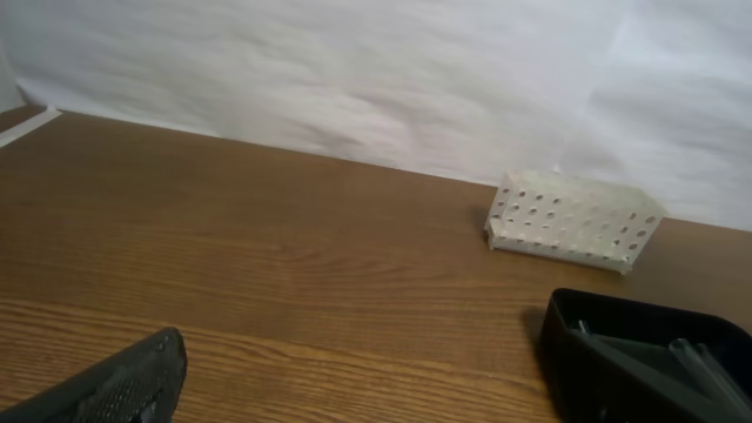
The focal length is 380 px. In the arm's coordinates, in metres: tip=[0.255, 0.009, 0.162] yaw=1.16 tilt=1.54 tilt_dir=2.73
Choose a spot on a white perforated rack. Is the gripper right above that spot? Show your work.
White perforated rack: pixel (577, 220)
Spot straight below the gripper: below the picture
Gap right in the picture ~ 0.254 m
Gap up in the picture ~ 0.348 m
Picture right, in the arm's axes = (cos(yaw), sin(yaw)) = (cos(1.16), sin(1.16)) = (0.399, 0.917)
Picture up, in the arm's axes = (-sin(yaw), cos(yaw)) = (-0.917, 0.399)
Move = gap right * picture right + gap up * picture up = 0.254 * (0.399, 0.917) + 0.348 * (-0.917, 0.399) = (-0.218, 0.372) m
Goal = tip + move = (0.255, 0.009) + (-0.218, 0.372) = (0.037, 0.381) m
Distance to move = sqrt((-0.218)**2 + 0.372**2) = 0.431 m
Lined up (within 0.02 m)? 0.431 >= 0.02, so no
